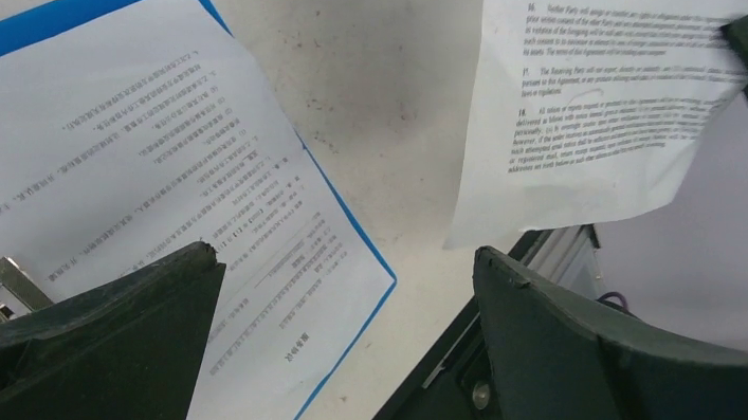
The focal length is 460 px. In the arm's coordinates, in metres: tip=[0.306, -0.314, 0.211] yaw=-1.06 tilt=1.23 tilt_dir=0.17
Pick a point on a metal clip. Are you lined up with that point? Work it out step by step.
Metal clip: at (21, 284)
Going straight down, the gripper lands at: (144, 272)
Gap right in the picture ≈ -0.064 m
Gap up in the picture ≈ -0.009 m
Picture right, in the arm's axes = (cos(yaw), sin(yaw)) = (cos(-1.06), sin(-1.06)) = (0.489, -0.872)
Picture up, in the arm's axes = (-sin(yaw), cos(yaw)) = (0.872, 0.489)
Move = gap right × picture right + gap up × picture up = -0.064 × (0.489, -0.872) + (-0.009) × (0.872, 0.489) = (-0.039, 0.051) m
New position = tip + move = (0.306, -0.314) + (-0.039, 0.051) = (0.267, -0.263) m
Length of the move = √((-0.039)² + 0.051²) = 0.064 m
Lined up (within 0.02 m)? 0.064 ≥ 0.02, so no
